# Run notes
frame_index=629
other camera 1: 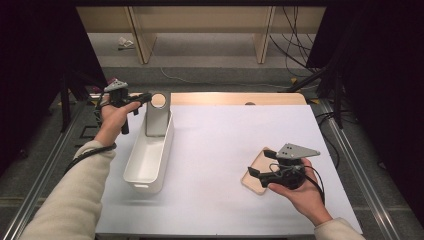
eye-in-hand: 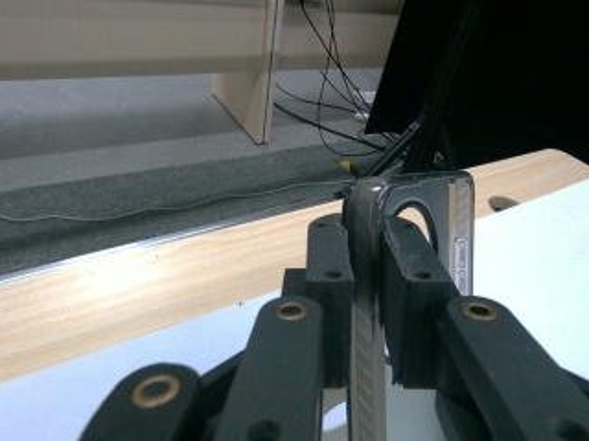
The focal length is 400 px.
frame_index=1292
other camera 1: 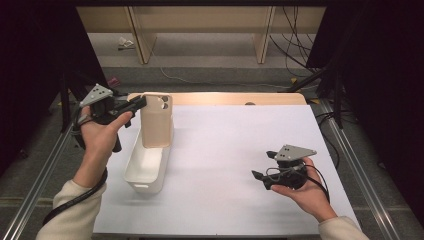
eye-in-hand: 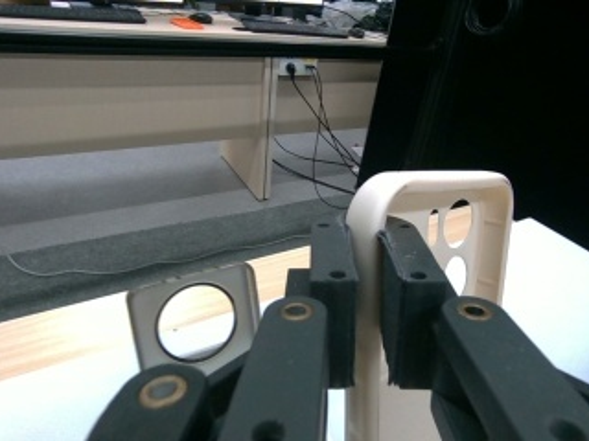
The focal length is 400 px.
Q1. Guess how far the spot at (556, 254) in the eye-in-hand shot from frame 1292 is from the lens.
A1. about 0.569 metres

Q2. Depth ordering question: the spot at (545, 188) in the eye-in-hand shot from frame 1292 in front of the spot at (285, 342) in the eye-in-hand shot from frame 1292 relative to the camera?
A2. no

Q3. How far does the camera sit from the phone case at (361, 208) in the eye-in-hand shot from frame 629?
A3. about 0.106 metres

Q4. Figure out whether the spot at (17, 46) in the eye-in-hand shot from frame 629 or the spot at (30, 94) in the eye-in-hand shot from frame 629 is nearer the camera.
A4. the spot at (17, 46) in the eye-in-hand shot from frame 629

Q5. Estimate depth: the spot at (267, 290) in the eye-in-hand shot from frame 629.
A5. about 0.319 metres

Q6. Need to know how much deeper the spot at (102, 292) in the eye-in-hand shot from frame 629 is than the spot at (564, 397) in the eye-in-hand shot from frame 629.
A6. about 0.253 metres

